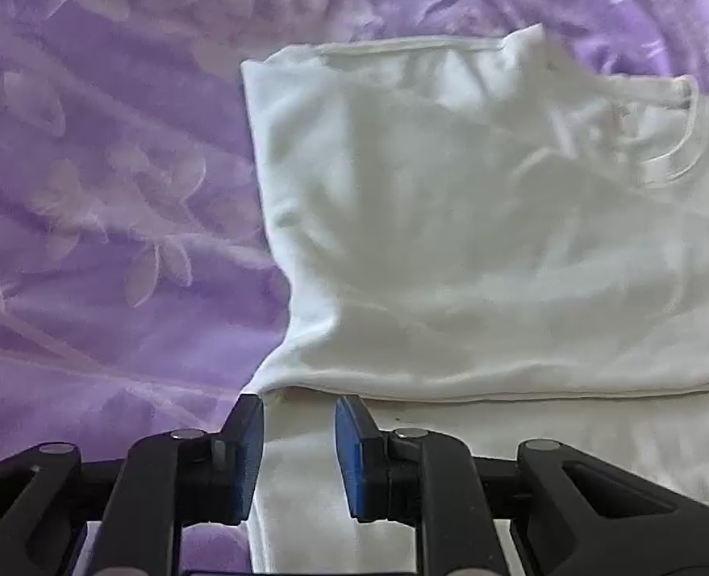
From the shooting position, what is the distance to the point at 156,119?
0.29 metres

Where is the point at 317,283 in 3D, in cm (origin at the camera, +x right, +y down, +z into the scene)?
(-1.6, -0.2, 25.9)

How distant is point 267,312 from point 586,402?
0.17 metres

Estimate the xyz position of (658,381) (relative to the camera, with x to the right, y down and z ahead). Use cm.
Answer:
(17.4, 5.4, 31.0)

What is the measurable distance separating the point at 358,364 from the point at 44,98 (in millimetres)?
204

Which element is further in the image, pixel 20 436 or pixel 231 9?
pixel 231 9

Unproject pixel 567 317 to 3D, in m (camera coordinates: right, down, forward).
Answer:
(0.115, 0.016, 0.312)

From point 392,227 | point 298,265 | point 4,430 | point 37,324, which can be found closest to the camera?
point 4,430

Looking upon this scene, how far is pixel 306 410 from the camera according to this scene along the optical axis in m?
0.24

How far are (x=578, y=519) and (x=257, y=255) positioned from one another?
22.4cm

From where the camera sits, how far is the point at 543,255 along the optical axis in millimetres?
325

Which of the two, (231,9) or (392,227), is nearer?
(392,227)

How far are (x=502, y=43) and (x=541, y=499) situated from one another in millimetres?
381

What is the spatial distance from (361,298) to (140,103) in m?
0.15

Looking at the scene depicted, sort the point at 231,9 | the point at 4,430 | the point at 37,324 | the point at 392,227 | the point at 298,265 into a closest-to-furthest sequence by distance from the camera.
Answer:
the point at 4,430 → the point at 37,324 → the point at 298,265 → the point at 392,227 → the point at 231,9

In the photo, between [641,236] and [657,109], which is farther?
[657,109]

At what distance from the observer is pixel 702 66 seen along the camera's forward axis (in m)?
0.49

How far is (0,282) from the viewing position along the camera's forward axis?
0.23m

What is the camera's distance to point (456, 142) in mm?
335

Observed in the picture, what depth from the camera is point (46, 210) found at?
249 millimetres

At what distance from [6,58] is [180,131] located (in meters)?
0.10

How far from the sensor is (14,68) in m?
0.26

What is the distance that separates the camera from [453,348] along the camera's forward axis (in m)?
0.28
